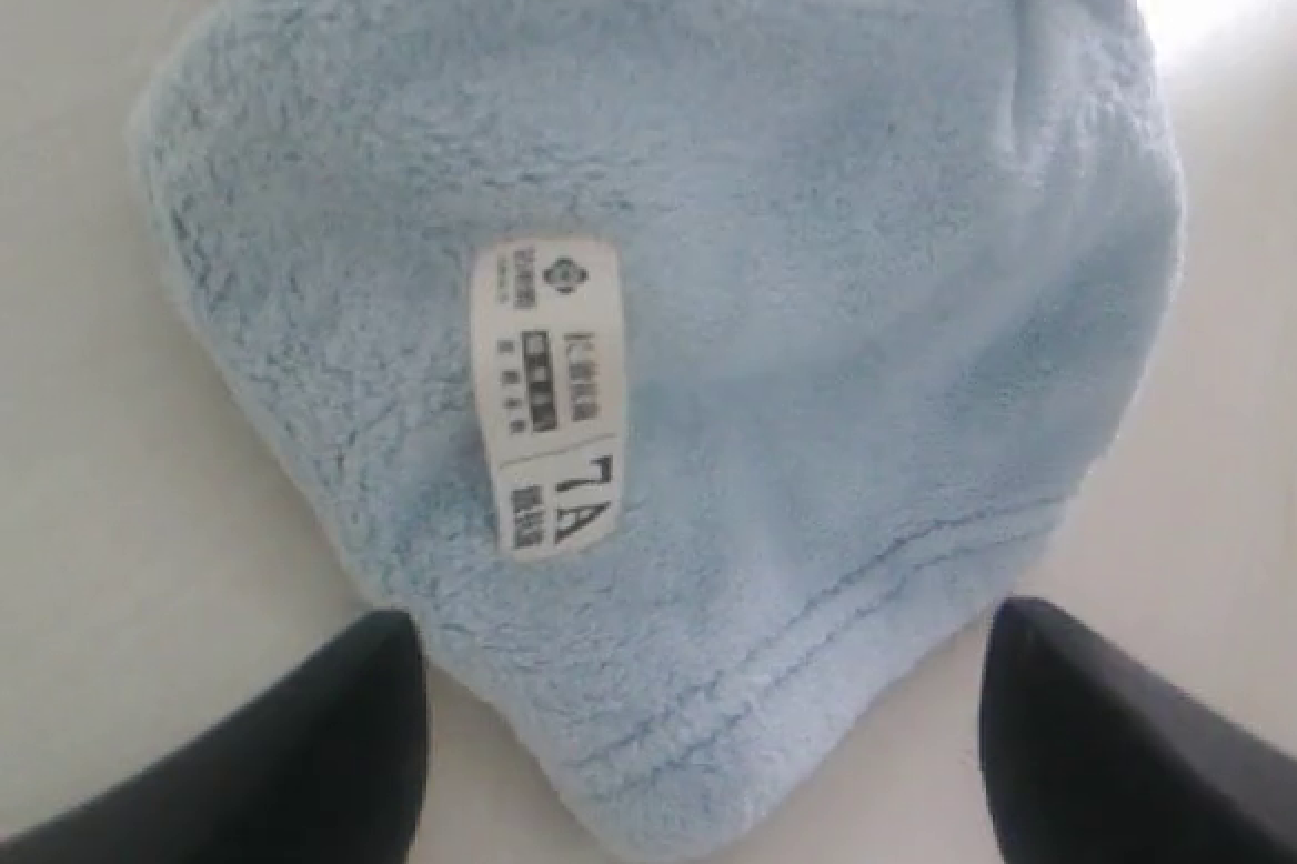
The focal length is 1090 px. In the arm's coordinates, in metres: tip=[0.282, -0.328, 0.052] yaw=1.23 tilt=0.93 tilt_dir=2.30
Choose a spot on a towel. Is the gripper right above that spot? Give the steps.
Towel: at (822, 223)
Going straight down, the gripper lands at: (487, 793)
Error right in the picture ≈ 0.030 m
Error up in the picture ≈ 0.086 m
Picture right, in the arm's axes = (cos(yaw), sin(yaw)) = (cos(1.23), sin(1.23)) = (0.334, 0.942)
Picture up, in the arm's axes = (-sin(yaw), cos(yaw)) = (-0.942, 0.334)
Move = error right × picture right + error up × picture up = 0.030 × (0.334, 0.942) + 0.086 × (-0.942, 0.334) = (-0.071, 0.057) m
New position = tip + move = (0.282, -0.328) + (-0.071, 0.057) = (0.211, -0.271) m
Length of the move = √((-0.071)² + 0.057²) = 0.091 m
Lined up (within 0.02 m)? 0.091 ≥ 0.02, so no
